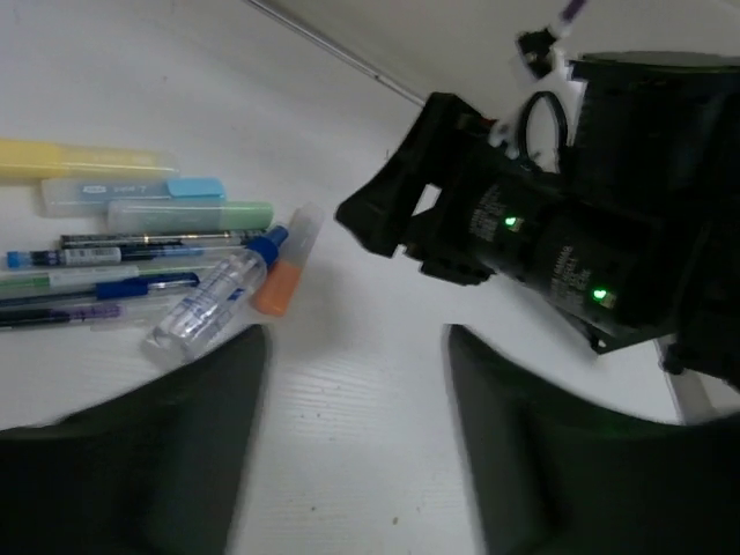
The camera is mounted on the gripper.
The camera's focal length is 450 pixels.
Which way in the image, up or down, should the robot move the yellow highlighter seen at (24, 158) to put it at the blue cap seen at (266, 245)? down
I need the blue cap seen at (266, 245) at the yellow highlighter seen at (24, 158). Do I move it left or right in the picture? left
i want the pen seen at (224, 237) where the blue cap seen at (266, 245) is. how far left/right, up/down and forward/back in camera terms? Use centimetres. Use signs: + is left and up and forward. -3.2, -0.6, -0.2
